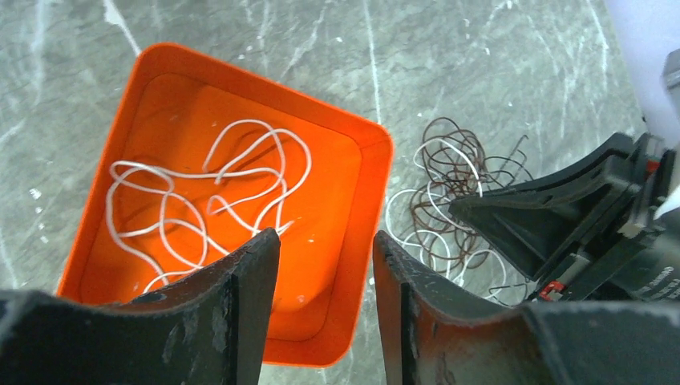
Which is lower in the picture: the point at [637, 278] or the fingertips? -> The point at [637, 278].
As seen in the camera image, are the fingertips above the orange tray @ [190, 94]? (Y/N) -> N.
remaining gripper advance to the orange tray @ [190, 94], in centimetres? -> About 14.4 centimetres.
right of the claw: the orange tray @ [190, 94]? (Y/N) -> N
